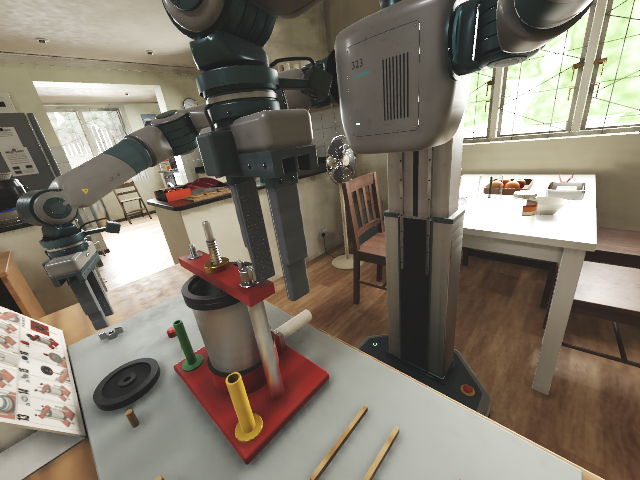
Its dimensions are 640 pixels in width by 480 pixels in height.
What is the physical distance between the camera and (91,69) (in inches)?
136.32

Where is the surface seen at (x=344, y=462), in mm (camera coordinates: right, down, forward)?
(31, 279, 334)

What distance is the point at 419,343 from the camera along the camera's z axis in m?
1.06

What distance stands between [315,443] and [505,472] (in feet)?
0.74

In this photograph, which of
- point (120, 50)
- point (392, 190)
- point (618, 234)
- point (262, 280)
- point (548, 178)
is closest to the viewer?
point (262, 280)

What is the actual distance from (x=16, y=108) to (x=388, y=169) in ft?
14.74

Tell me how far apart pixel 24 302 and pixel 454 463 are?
2179 millimetres

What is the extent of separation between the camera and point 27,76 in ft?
10.12

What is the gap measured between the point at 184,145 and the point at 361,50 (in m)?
0.50

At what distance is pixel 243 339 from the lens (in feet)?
1.30

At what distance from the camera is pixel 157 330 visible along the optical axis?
2.082 ft

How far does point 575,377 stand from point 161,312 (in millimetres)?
1798

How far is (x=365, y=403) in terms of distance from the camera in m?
0.40

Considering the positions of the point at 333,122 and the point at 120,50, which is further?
the point at 120,50

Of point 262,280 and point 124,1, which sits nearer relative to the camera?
point 262,280

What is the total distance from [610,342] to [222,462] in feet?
6.64

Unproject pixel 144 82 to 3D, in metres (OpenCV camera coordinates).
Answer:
(-2.563, -2.300, 3.890)

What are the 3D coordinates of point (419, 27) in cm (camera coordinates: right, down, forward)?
(19.8, -42.3, 53.1)

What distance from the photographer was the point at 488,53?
484 mm

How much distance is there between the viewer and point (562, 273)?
1017mm

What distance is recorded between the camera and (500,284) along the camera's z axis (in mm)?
2034

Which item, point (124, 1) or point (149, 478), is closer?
point (149, 478)

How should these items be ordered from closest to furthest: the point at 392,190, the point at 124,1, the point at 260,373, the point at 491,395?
the point at 260,373 < the point at 392,190 < the point at 491,395 < the point at 124,1
